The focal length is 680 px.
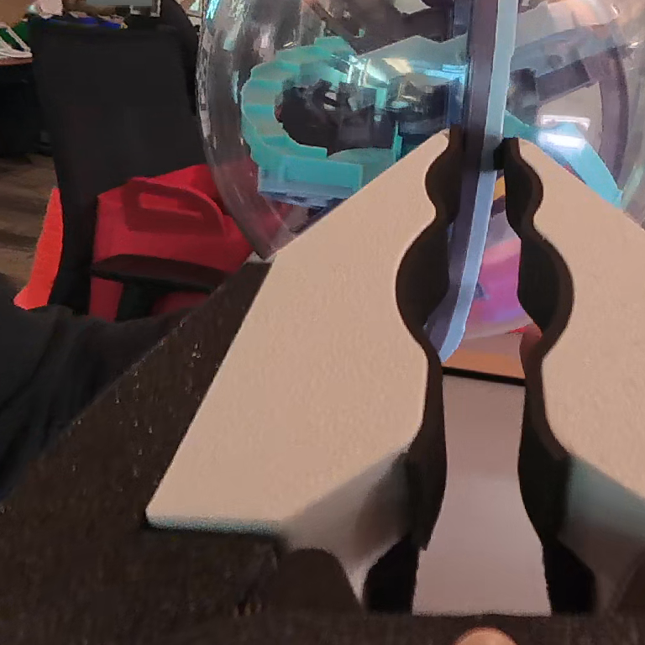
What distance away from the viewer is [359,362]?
84 millimetres

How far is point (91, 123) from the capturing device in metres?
1.313

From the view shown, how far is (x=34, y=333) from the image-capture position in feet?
1.746

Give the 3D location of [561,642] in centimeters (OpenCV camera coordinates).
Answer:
(1.9, 2.4, 5.3)

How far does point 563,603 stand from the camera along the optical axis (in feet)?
1.795

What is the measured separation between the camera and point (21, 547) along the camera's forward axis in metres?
0.074

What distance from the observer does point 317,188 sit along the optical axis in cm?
16.2

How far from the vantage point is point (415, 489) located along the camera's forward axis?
7.5cm

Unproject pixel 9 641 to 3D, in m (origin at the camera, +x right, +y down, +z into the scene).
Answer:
(-0.023, 0.024, 0.068)

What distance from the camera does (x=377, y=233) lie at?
4.03 inches

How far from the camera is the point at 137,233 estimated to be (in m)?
1.292
